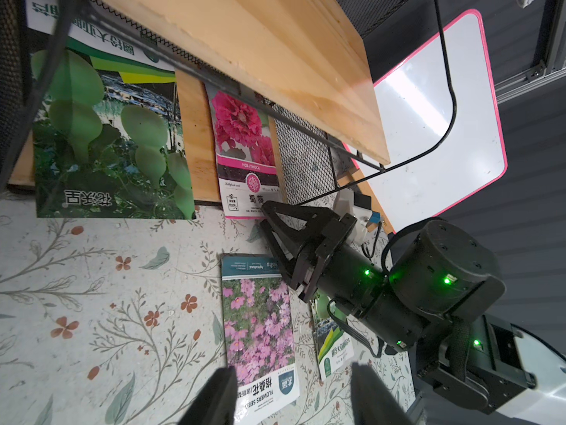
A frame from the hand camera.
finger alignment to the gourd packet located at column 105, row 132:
5.7 inches to the left / 2.4 inches up
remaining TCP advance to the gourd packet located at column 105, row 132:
6.0 inches
